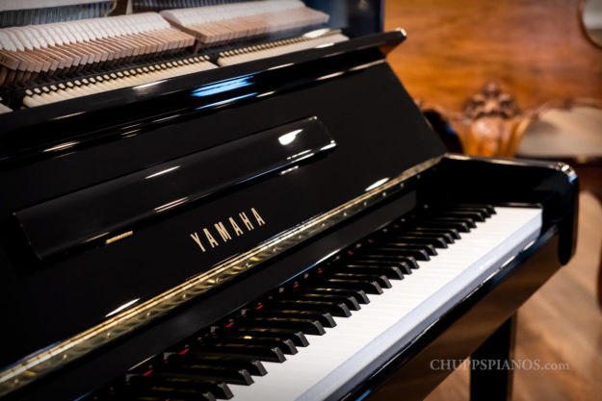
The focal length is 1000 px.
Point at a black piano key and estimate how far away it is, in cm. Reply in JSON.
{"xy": [184, 384], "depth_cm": 77.3}
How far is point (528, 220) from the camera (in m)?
1.101
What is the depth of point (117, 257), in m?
0.826
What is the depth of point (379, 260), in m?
0.987
